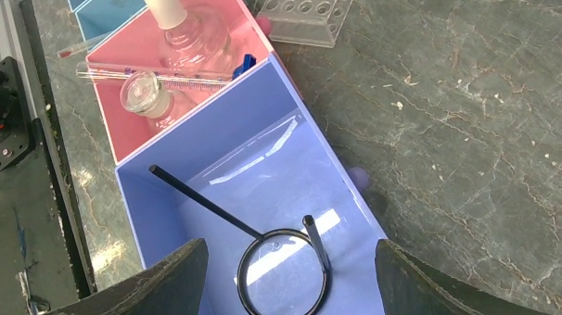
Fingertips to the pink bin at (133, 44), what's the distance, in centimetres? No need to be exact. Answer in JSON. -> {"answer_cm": 34}
